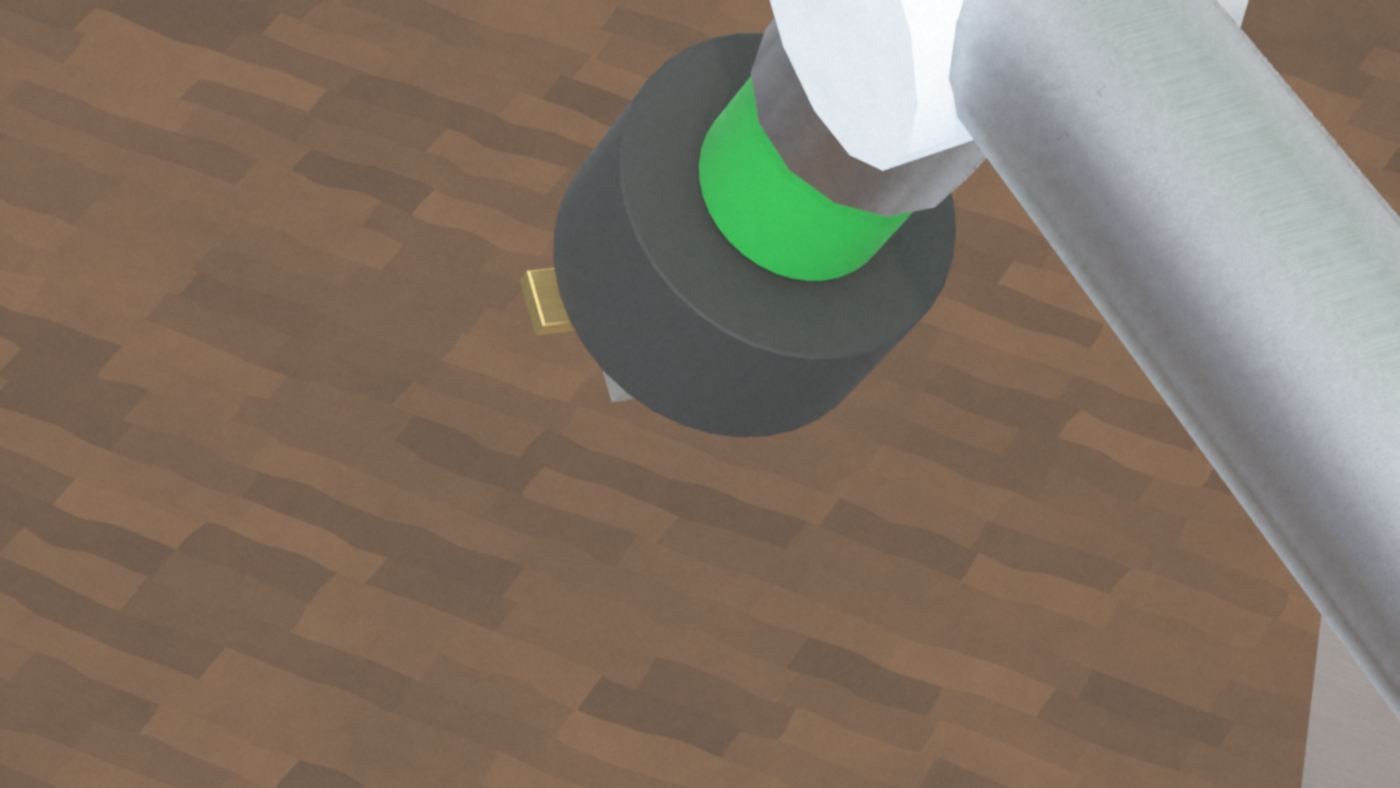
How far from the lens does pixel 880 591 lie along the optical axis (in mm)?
2311

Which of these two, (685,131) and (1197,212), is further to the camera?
(685,131)

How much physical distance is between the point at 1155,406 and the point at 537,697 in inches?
14.44

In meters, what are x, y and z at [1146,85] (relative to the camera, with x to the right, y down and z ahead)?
(0.085, -0.058, 0.898)

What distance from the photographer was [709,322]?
105.8cm

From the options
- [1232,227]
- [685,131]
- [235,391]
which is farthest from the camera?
[235,391]

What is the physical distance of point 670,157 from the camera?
1071 millimetres

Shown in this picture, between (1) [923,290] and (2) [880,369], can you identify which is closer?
(1) [923,290]

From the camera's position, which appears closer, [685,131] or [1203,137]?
[1203,137]

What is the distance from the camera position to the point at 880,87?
0.963 meters

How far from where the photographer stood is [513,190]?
2530 millimetres

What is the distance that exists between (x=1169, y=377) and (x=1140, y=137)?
49mm

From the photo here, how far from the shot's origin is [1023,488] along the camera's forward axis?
93.00 inches

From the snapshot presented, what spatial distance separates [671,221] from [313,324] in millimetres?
1404

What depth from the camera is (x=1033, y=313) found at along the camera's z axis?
2456 millimetres

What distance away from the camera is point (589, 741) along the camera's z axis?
7.354 ft

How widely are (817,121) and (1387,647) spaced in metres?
0.248

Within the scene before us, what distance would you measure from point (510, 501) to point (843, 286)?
4.243 ft

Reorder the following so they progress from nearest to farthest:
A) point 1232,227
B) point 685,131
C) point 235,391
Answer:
1. point 1232,227
2. point 685,131
3. point 235,391

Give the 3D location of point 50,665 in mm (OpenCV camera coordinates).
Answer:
(-313, 131, 2281)

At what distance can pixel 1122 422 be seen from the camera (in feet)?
7.860

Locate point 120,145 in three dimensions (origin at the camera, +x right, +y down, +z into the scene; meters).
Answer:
(-0.313, -0.134, 2.560)

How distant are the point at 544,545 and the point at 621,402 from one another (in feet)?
0.355
